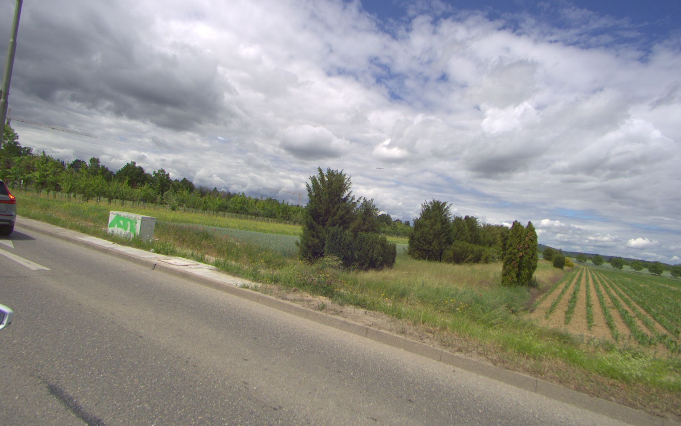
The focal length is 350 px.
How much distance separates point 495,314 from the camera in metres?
11.1

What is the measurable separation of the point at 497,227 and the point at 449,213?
90.0ft

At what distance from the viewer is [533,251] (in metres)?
20.3

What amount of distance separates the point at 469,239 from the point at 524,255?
19.9m

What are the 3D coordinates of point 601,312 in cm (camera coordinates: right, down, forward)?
(1401, 468, 1893)

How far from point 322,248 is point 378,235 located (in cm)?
333

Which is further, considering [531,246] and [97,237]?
[531,246]

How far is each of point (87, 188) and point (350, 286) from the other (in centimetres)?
5398

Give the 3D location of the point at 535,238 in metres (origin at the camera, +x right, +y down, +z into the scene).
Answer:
(11.19, 0.91, 20.27)

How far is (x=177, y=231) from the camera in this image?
2070cm

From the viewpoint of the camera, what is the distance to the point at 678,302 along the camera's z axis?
28.2 metres

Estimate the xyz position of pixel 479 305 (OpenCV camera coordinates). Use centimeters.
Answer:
(463, 270, 1184)

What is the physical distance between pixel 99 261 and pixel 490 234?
1917 inches

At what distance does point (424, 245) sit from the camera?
2991 cm

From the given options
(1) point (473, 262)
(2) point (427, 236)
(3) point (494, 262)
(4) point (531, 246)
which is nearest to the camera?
(4) point (531, 246)

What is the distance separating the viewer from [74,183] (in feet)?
164

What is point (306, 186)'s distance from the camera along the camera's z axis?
64.1ft

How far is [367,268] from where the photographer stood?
62.4 ft

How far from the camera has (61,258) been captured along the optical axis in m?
7.21

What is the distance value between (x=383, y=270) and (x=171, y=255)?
13.0 m

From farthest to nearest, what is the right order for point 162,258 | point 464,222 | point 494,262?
point 494,262 → point 464,222 → point 162,258

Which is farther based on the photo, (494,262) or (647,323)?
(494,262)

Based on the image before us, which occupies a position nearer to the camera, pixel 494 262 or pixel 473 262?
pixel 473 262
